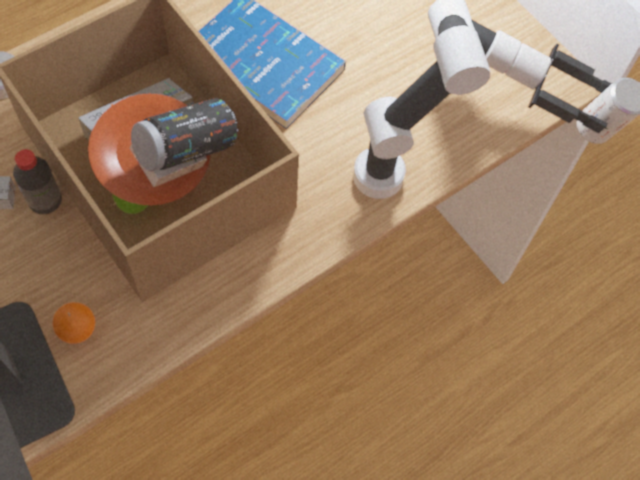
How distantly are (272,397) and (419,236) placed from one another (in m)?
0.612

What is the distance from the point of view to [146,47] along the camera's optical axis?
61.18 inches

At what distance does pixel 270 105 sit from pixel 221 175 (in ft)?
0.507

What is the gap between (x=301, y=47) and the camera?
1597 millimetres

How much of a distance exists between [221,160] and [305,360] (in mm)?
896

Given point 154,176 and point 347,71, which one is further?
point 347,71

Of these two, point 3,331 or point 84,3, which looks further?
point 84,3

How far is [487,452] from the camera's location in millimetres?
2189

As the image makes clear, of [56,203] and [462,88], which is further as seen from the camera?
[56,203]

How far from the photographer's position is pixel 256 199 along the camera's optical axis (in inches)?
53.46

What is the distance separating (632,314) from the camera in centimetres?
237.4

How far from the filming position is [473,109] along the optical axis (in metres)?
1.585

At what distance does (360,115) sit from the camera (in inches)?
61.75

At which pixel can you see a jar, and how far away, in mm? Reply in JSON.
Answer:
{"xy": [183, 135], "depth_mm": 1302}

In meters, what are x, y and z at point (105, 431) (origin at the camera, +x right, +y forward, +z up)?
(-0.529, 2.169, -0.472)

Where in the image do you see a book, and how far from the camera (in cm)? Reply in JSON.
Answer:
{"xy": [272, 59], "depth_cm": 158.2}

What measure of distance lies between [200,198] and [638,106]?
2.389 ft

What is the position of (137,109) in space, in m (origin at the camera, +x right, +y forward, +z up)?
(-0.298, 1.437, 0.213)

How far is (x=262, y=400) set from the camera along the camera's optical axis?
7.291 ft
